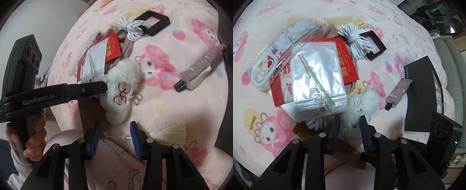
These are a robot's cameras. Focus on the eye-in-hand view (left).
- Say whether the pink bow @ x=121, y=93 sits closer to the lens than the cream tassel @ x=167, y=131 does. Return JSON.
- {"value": false}
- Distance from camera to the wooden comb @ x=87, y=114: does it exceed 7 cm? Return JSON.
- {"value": true}
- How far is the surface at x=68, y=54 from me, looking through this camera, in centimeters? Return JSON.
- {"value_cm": 32.9}
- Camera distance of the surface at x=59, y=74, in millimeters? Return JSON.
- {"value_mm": 348}
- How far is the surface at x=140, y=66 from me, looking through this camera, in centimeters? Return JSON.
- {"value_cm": 14.4}
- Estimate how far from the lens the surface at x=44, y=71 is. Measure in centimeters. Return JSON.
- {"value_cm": 137.3}
